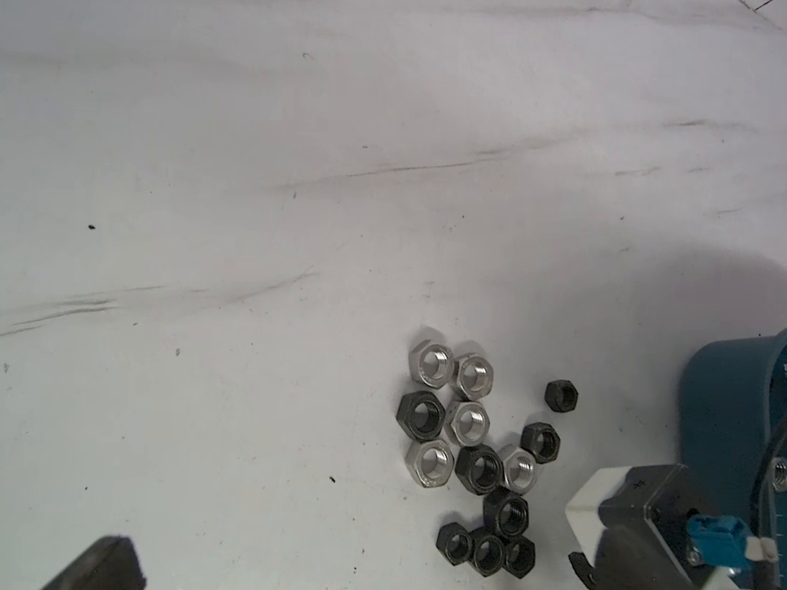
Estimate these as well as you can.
fingertips to the nuts @ (477, 456), forward component along the approach axis only in cm? A rough figure will do. ~14 centimeters.
For the next grasp on the nuts @ (477, 456), shift left or shift right? Right.
